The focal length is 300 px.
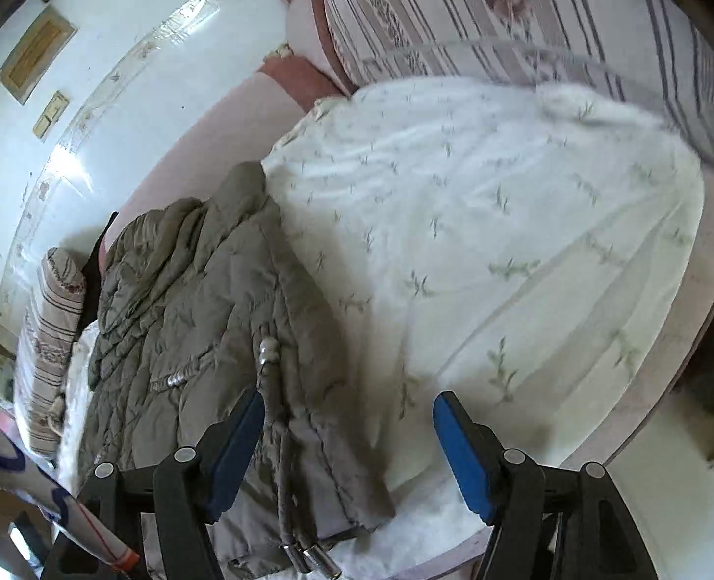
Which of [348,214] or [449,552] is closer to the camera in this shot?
[449,552]

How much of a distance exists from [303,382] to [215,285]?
18.1cm

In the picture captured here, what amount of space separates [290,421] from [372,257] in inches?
4.99

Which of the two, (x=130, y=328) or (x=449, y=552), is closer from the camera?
(x=449, y=552)

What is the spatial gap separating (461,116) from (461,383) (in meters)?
0.293

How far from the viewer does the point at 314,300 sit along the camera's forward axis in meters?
0.186

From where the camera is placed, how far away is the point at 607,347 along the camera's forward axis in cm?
9.0

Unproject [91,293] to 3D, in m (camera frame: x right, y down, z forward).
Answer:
(-0.843, -0.011, 0.685)

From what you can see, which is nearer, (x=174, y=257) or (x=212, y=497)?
(x=212, y=497)

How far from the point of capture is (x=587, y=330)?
0.099m

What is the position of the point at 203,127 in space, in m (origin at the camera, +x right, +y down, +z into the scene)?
(-0.370, -0.410, 0.595)

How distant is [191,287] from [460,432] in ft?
1.109

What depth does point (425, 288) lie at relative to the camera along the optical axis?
0.165 meters

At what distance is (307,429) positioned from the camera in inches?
4.42

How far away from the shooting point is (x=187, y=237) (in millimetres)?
367

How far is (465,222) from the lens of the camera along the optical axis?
0.585 feet

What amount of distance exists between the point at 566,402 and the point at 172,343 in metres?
0.332

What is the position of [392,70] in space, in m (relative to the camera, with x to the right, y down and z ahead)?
(0.068, -0.412, 0.451)

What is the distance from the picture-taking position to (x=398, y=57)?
408 millimetres

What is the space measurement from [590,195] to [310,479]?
0.205m

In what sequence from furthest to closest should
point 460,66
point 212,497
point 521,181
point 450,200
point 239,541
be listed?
point 460,66
point 450,200
point 521,181
point 239,541
point 212,497

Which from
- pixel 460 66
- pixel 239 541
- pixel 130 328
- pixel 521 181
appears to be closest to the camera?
pixel 239 541

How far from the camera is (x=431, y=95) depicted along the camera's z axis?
361 mm
